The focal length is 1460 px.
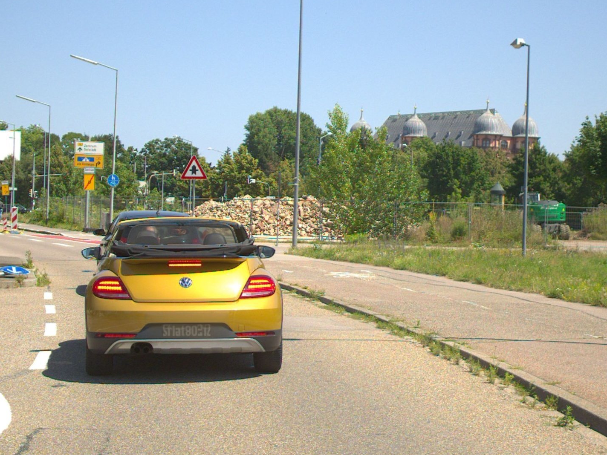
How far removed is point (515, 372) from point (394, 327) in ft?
19.1

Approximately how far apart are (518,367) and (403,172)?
5466 centimetres

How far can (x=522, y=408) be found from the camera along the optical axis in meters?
11.5

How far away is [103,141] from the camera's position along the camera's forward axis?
79916 millimetres

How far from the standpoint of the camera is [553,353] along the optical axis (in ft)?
49.8

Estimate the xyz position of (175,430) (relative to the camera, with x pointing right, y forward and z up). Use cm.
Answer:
(-90, 1032, -142)

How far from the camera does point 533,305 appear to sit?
75.8ft

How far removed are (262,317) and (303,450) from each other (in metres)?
3.05

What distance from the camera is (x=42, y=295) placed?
23963 millimetres

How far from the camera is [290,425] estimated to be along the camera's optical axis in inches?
412

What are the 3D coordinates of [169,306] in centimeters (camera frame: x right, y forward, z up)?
(-112, 1225, -66)

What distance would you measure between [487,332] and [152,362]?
254 inches

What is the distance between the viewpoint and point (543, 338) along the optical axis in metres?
17.1

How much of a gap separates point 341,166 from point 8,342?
53.2 metres

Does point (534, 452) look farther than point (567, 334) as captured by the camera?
No

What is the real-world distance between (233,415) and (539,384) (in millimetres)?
2908

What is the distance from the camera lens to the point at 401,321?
19277 mm

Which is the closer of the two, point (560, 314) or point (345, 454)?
point (345, 454)

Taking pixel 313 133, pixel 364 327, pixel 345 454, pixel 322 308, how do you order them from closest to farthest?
pixel 345 454, pixel 364 327, pixel 322 308, pixel 313 133

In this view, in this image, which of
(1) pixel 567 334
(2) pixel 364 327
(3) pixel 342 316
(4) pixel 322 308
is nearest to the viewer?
(1) pixel 567 334

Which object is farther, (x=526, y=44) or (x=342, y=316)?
(x=526, y=44)

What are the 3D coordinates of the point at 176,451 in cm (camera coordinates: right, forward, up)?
(-82, 942, -144)

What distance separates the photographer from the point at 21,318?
19.3 metres
